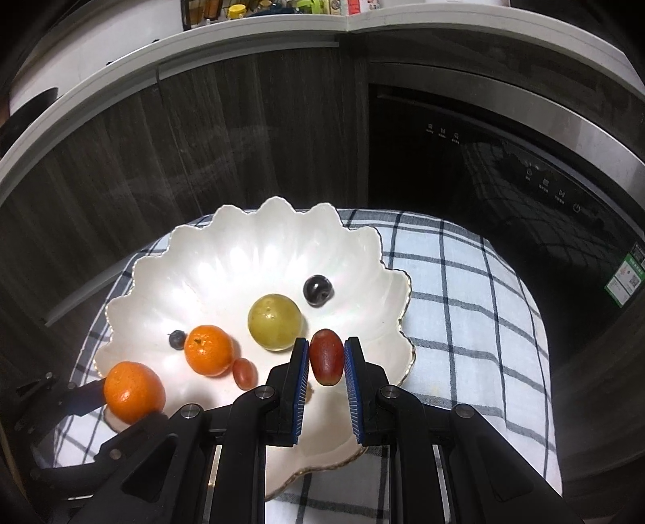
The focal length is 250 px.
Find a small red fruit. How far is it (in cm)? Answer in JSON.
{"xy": [244, 373], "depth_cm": 18.6}
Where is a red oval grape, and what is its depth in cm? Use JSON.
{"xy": [326, 358], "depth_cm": 11.5}
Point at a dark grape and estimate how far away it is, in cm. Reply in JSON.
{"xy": [318, 289], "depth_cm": 23.4}
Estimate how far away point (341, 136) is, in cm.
51.1
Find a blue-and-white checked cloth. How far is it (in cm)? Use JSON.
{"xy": [464, 322], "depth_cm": 21.8}
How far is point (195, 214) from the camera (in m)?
0.461
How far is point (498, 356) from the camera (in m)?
0.186
